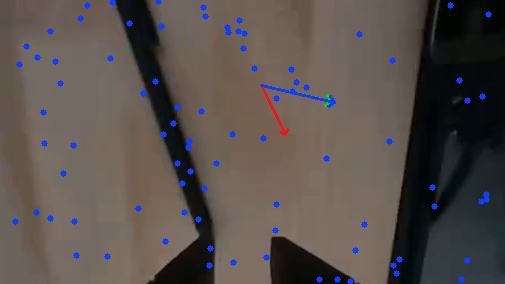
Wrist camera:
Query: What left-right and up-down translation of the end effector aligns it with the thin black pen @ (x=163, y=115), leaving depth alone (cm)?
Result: Move the gripper 3.6 centimetres to the left and 3.2 centimetres up.
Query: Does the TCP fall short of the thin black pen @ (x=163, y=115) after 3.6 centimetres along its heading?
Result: yes
